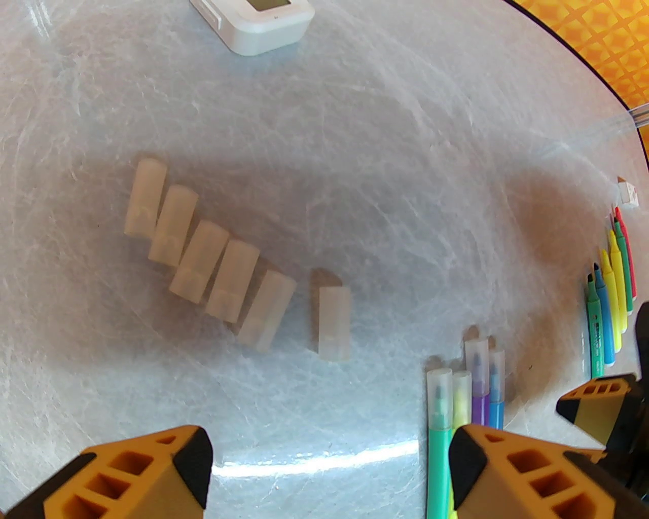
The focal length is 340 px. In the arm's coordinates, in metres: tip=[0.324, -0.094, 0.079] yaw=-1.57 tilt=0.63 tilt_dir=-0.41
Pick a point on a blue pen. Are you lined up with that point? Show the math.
Blue pen: pixel (607, 321)
Where the gripper would land if it went straight down: (263, 379)
Offset right in the image ≈ 0.332 m
Offset up in the image ≈ 0.011 m
Image right, in the arm's axes = (cos(yaw), sin(yaw)) = (cos(-1.57), sin(-1.57)) = (0.001, -1.000)
Image up, in the arm's axes = (-sin(yaw), cos(yaw)) = (1.000, 0.001)
Move = offset right × image right + offset up × image up = 0.332 × (0.001, -1.000) + 0.011 × (1.000, 0.001) = (0.011, -0.332) m
New position = tip + move = (0.324, -0.094) + (0.011, -0.332) = (0.335, -0.426) m
Length of the move = √(0.011² + (-0.332)²) = 0.332 m
Lined up (within 0.02 m)? 0.332 ≥ 0.02, so no
